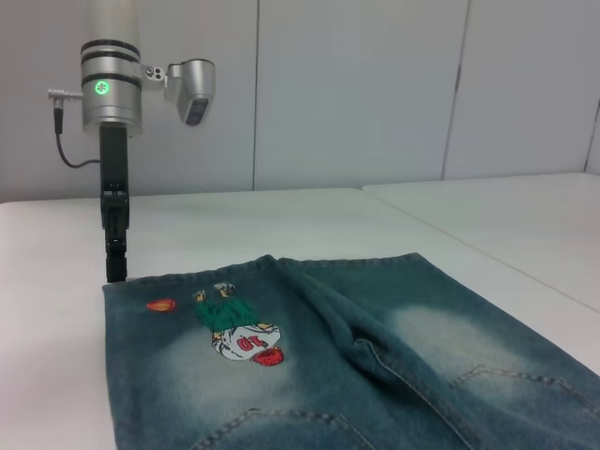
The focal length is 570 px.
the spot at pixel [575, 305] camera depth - 622 millimeters
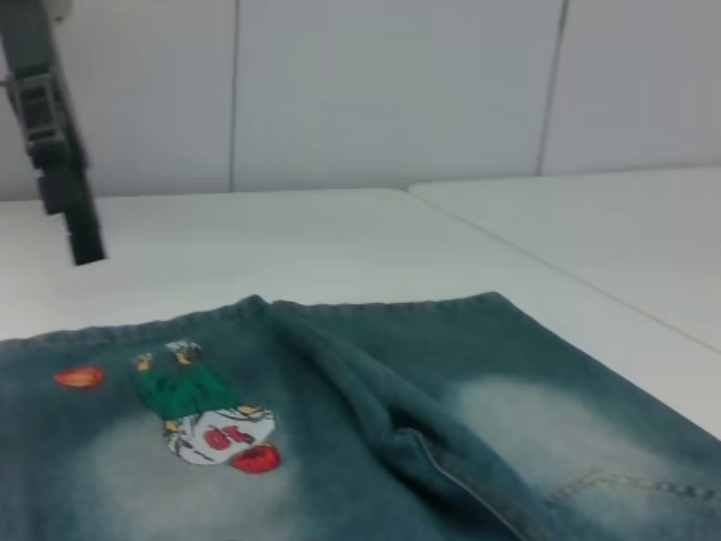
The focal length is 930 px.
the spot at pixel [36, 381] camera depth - 562 millimeters
